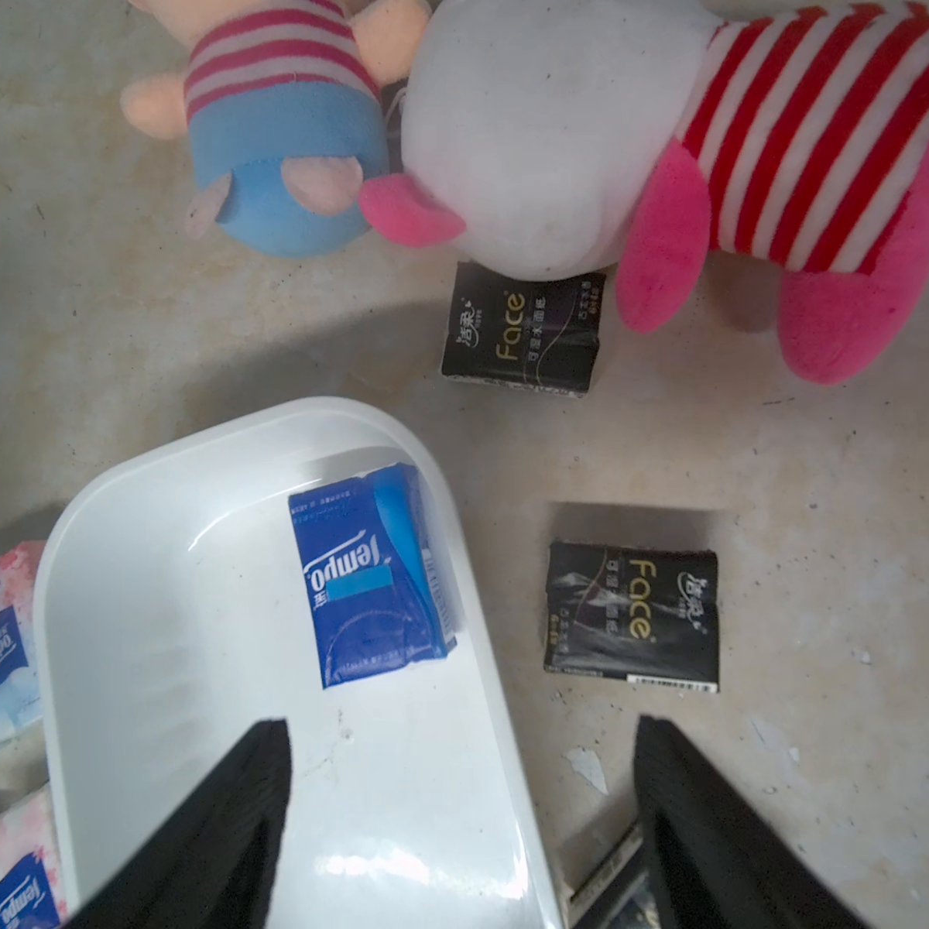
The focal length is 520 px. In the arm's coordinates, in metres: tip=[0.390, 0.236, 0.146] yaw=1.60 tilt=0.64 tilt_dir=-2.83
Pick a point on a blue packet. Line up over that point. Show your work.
Blue packet: pixel (378, 611)
Going straight down, the gripper lands at: (503, 631)
Error right in the image ~ -0.044 m
Error up in the image ~ 0.011 m
Image right, in the arm's axes = (cos(yaw), sin(yaw)) = (cos(1.60), sin(1.60)) = (-0.029, 1.000)
Image up, in the arm's axes = (-sin(yaw), cos(yaw)) = (-1.000, -0.029)
Move = error right * image right + error up * image up = -0.044 * (-0.029, 1.000) + 0.011 * (-1.000, -0.029) = (-0.010, -0.044) m
Goal = tip + move = (0.390, 0.236) + (-0.010, -0.044) = (0.380, 0.192) m
Length of the move = sqrt((-0.010)**2 + (-0.044)**2) = 0.045 m
Lined up already (within 0.02 m)? 0.045 >= 0.02, so no
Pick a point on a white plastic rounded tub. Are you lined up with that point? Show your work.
White plastic rounded tub: pixel (172, 608)
Going straight down, the gripper lands at: (503, 631)
Error right in the image ~ -0.152 m
Error up in the image ~ 0.005 m
Image right, in the arm's axes = (cos(yaw), sin(yaw)) = (cos(1.60), sin(1.60)) = (-0.029, 1.000)
Image up, in the arm's axes = (-sin(yaw), cos(yaw)) = (-1.000, -0.029)
Move = error right * image right + error up * image up = -0.152 * (-0.029, 1.000) + 0.005 * (-1.000, -0.029) = (-0.001, -0.152) m
Goal = tip + move = (0.390, 0.236) + (-0.001, -0.152) = (0.389, 0.084) m
Length of the move = sqrt((-0.001)**2 + (-0.152)**2) = 0.152 m
Lined up (within 0.02 m)? 0.152 >= 0.02, so no
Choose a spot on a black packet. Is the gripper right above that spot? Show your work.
Black packet: pixel (523, 327)
Going straight down, the gripper lands at: (503, 631)
Error right in the image ~ 0.012 m
Error up in the image ~ 0.116 m
Image right, in the arm's axes = (cos(yaw), sin(yaw)) = (cos(1.60), sin(1.60)) = (-0.029, 1.000)
Image up, in the arm's axes = (-sin(yaw), cos(yaw)) = (-1.000, -0.029)
Move = error right * image right + error up * image up = 0.012 * (-0.029, 1.000) + 0.116 * (-1.000, -0.029) = (-0.116, 0.009) m
Goal = tip + move = (0.390, 0.236) + (-0.116, 0.009) = (0.274, 0.245) m
Length of the move = sqrt((-0.116)**2 + 0.009**2) = 0.116 m
Lined up (within 0.02 m)? 0.116 >= 0.02, so no
